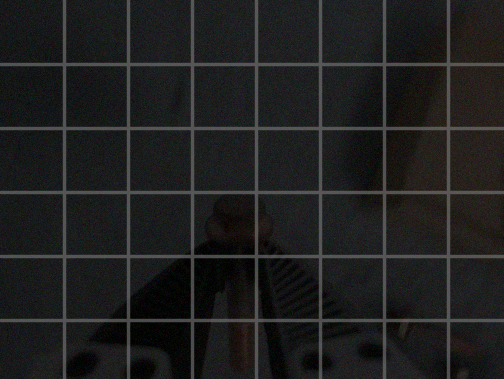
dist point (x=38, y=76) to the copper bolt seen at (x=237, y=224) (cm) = 25
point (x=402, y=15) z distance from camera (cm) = 30
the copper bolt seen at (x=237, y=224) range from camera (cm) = 11
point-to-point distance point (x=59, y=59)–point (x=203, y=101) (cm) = 11
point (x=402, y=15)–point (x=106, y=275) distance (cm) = 31
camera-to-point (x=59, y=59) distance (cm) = 27
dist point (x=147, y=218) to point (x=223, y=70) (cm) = 13
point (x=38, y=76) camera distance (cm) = 27
